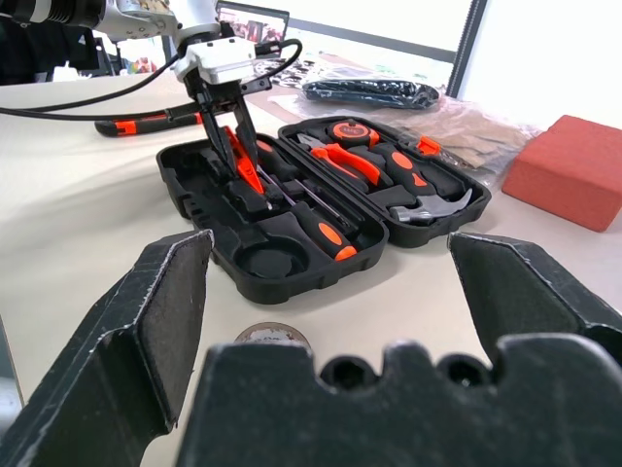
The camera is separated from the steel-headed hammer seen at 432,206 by 385mm.
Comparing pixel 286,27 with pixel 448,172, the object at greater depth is pixel 286,27.
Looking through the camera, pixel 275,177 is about 407mm away.
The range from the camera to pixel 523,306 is 70mm.
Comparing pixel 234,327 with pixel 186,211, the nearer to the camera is pixel 234,327.
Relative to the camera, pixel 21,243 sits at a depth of 327mm.
